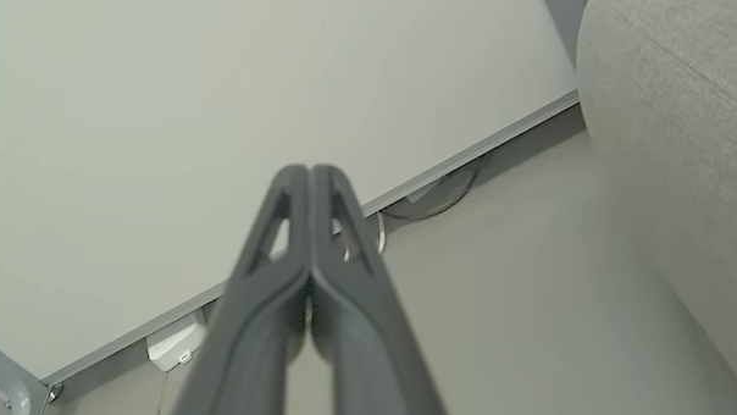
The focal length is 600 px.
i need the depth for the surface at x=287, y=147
Approximately 0.742 metres.

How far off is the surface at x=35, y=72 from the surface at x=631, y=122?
Approximately 0.601 metres.

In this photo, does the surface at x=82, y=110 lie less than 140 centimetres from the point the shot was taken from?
Yes.

